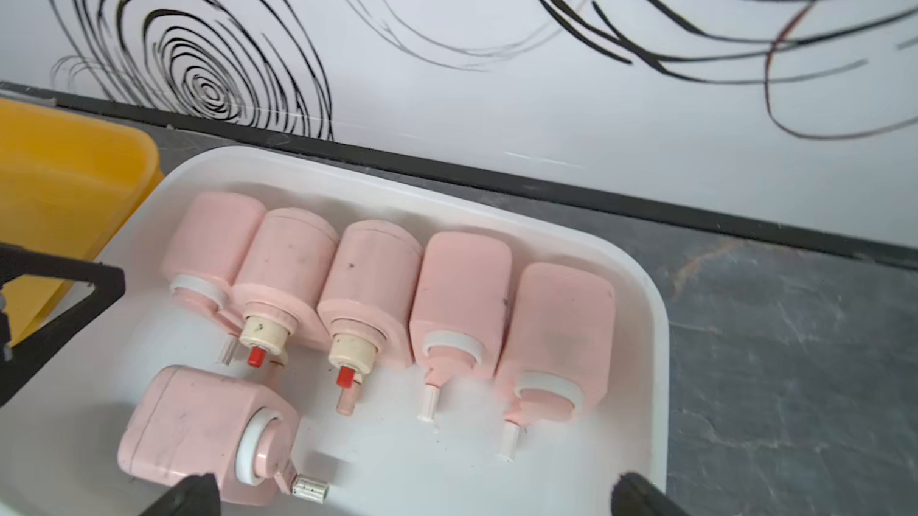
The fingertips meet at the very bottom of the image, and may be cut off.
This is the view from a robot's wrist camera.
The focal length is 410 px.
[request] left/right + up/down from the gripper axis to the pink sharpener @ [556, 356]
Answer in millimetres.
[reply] 74 millimetres to the right / 48 millimetres down
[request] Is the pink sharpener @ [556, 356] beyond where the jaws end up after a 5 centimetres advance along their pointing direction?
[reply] yes
